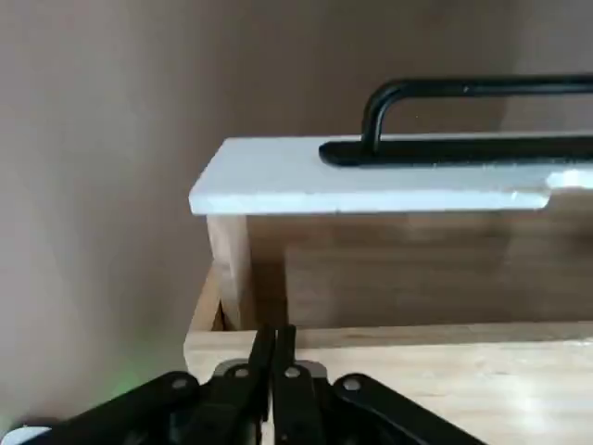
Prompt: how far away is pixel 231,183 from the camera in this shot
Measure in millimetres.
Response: 143 millimetres.

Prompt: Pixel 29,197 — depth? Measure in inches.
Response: 13.7 inches.

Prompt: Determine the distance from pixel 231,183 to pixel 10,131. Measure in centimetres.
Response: 29.4 centimetres.

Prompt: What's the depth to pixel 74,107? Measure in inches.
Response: 12.0 inches.

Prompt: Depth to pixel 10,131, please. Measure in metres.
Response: 0.315 metres.

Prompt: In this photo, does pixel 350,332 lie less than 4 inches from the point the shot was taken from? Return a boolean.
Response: False

